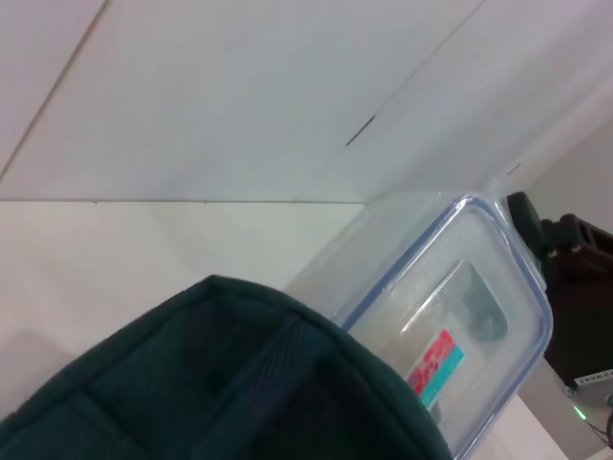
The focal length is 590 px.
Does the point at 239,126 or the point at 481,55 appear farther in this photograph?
the point at 481,55

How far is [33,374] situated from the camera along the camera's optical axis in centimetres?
34.9

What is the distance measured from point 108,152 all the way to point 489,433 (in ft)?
1.769

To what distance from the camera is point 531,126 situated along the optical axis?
1.106 metres

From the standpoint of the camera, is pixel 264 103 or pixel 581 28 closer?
pixel 264 103

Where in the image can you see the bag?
[240,386]

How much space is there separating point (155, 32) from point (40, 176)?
0.137 metres

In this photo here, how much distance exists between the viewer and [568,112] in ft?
3.906

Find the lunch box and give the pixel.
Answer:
(452, 336)

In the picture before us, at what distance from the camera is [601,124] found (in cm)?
151.1

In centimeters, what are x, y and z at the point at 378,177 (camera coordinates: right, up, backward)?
(10.4, 7.6, -84.5)

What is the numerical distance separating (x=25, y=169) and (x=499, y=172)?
3.505 ft

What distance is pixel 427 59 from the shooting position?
62.2cm

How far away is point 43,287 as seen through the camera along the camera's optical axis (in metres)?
0.397

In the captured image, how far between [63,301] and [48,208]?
0.085 meters

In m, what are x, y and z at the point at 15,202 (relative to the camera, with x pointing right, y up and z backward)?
(-0.210, 0.020, -0.427)

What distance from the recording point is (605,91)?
1.231 meters

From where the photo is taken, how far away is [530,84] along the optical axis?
2.945 feet

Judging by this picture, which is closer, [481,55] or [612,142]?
[481,55]
